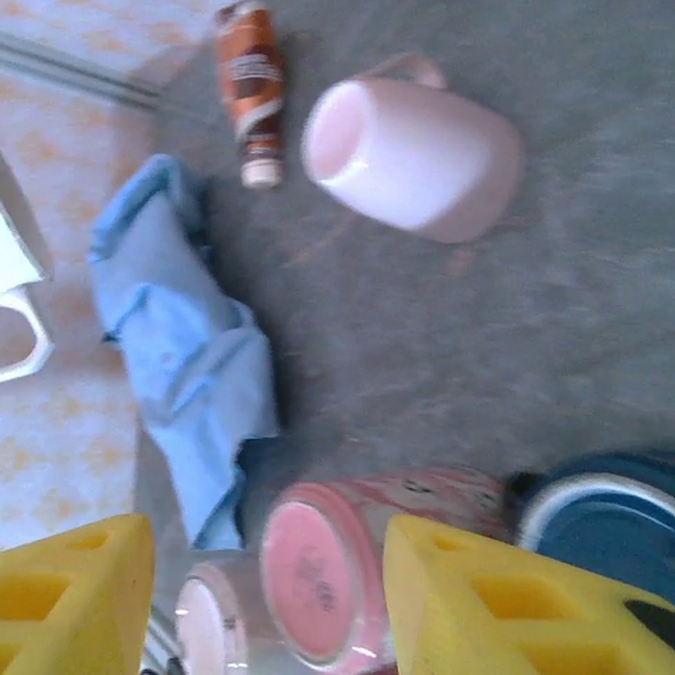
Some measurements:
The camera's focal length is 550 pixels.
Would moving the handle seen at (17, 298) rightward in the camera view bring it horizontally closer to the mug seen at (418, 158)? Yes.
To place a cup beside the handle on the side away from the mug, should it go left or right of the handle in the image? Left.
